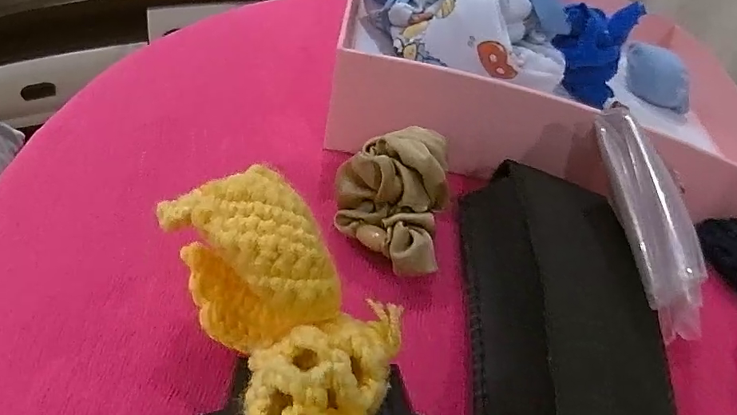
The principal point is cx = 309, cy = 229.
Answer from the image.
1. how far is the yellow crocheted toy from the camera along each axis (x right, y down, z forward)? give three numbers in cm.
(-0.1, 3.2, 9.3)
2. In the camera's frame, with x right, y down, z forward, what is the (x, y, z) position of the tan scrunchie in cm?
(2.7, -2.0, 16.3)
3. Estimate the camera-relative 3D coordinates of the black pouch. Units: cm. Axes: x right, y down, z forward.
(6.8, 2.3, 12.3)
